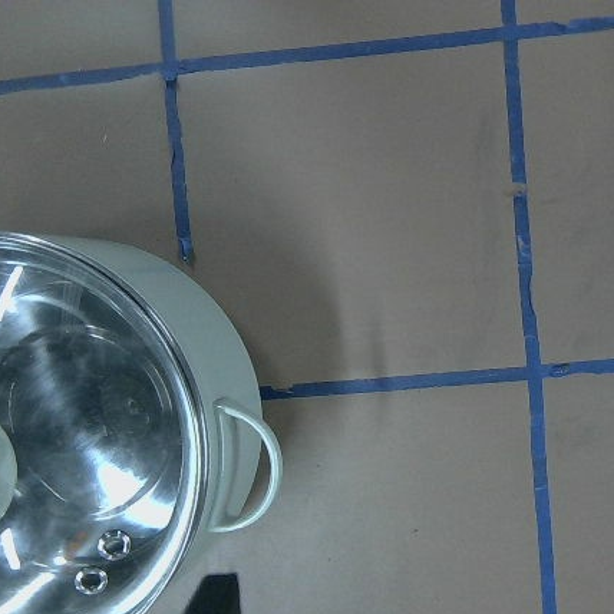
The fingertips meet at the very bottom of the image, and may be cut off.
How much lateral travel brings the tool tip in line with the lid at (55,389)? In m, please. left 0.242 m
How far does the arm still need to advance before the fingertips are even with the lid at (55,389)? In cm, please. 29.8 cm
